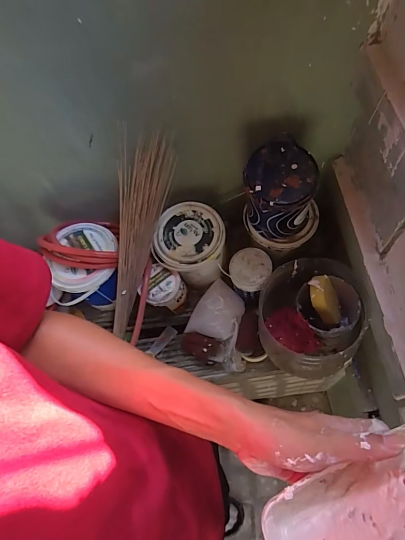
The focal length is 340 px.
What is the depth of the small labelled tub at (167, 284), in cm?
86.5
